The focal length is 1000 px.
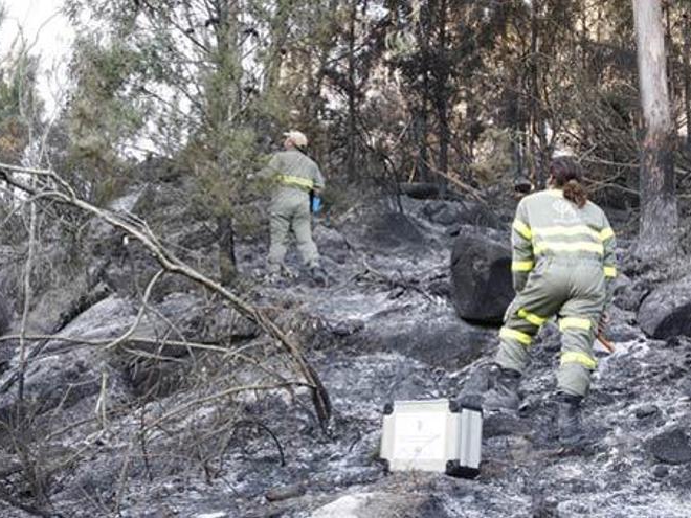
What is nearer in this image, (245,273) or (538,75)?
(245,273)

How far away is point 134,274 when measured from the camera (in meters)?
6.26

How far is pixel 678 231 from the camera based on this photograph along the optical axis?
371 inches

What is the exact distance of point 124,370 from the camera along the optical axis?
720 cm

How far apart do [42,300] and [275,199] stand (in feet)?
7.91

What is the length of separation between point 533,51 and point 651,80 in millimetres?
4504

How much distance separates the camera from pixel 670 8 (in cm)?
1458

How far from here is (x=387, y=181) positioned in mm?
13049

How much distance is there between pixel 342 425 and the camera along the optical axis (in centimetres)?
632

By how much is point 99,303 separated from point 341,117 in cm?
431

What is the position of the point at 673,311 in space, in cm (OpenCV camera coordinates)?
(236, 38, 732)

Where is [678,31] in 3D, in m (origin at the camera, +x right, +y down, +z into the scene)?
(4.85, -3.31, 14.79)

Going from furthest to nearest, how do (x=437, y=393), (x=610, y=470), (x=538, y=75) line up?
(x=538, y=75), (x=437, y=393), (x=610, y=470)

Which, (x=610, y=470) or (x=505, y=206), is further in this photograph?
(x=505, y=206)

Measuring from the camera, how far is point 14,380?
7436 mm

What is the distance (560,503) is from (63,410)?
436cm

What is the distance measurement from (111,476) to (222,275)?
2.86 meters

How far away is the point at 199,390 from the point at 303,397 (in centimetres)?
103

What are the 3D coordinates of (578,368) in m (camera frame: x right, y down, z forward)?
(1.26, 0.60, 5.48)

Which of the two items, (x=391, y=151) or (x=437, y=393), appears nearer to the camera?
(x=437, y=393)

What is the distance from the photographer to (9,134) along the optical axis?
9.44 m

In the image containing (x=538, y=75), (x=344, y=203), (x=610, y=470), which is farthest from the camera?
(x=538, y=75)

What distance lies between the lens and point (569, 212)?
223 inches
